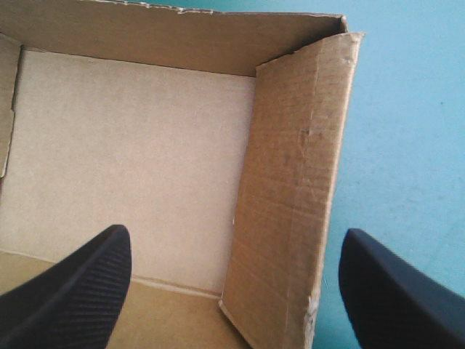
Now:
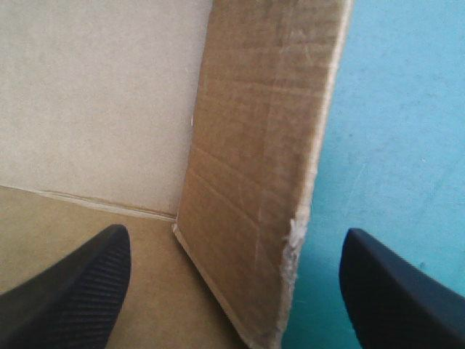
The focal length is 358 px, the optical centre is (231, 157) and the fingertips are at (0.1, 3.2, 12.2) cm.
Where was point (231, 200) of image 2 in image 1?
[267, 282]
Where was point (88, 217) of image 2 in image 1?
[150, 294]
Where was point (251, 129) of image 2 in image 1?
[279, 234]
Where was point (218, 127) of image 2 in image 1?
[255, 229]
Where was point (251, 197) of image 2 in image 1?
[281, 281]
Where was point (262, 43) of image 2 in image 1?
[285, 180]
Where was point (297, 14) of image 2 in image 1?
[305, 169]
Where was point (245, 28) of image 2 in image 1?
[273, 167]
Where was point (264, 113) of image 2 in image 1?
[288, 225]
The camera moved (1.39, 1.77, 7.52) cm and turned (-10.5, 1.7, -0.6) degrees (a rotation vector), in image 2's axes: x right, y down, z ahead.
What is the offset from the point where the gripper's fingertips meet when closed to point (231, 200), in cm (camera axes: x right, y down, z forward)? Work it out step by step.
Same point in image 1: (267, 282)
Lens distortion: small
Without the rotation = (267, 282) rotated by (10.5, -1.7, 0.6) degrees = (254, 212)
Parallax in x = 254 - 231 = 23 px
Pixels from centre = 254 - 231 = 23 px
Depth = (focal length · move right - pixels from centre · move ahead) / parallax = (358 · 1.39 - 23 · 7.52) / 23 = (497.62 - 172.96) / 23 = 324.66 / 23 = 14.1 cm
Right of the camera = (x - centre x) · depth / focal length = (231 - 231) · 14.1 / 358 = 0.0 cm
Down from the camera = (y - centre y) · depth / focal length = (200 - 157) · 14.1 / 358 = 1.7 cm
From the fingertips = (right, down, depth) - fingertips = (0.0, 1.7, 14.1) - (0.1, 3.2, 12.2) = (-0.1, -1.5, 1.9) cm
Would the fingertips close on that exact spot? no
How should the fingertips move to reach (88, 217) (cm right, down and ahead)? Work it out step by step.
Same point in image 1: (150, 294)
Lens distortion: small
Without the rotation = (150, 294) rotated by (10.5, -1.7, 0.6) degrees = (142, 223)
Parallax in x = 142 - 88 = 54 px
Pixels from centre = 142 - 231 = -89 px
Depth = (focal length · move right - pixels from centre · move ahead) / parallax = (358 · 1.39 - (-89) · 7.52) / 54 = (497.62 - (-669.28)) / 54 = 1166.9 / 54 = 21.6 cm
Right of the camera = (x - centre x) · depth / focal length = (88 - 231) · 21.6 / 358 = -8.6 cm
Down from the camera = (y - centre y) · depth / focal length = (217 - 157) · 21.6 / 358 = 3.6 cm
From the fingertips = (right, down, depth) - fingertips = (-8.6, 3.6, 21.6) - (0.1, 3.2, 12.2) = (-8.7, 0.4, 9.4) cm
Would the fingertips close on that exact spot? no
